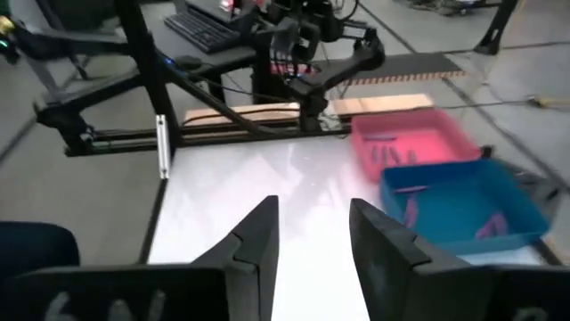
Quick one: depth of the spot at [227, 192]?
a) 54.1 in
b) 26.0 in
b)
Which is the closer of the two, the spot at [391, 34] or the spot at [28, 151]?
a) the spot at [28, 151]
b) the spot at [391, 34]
a)
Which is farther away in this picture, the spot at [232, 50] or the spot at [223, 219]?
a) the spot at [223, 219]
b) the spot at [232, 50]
b)
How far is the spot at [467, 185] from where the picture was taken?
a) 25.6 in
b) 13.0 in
a)
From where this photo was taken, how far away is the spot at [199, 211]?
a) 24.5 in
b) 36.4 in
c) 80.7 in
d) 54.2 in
a)
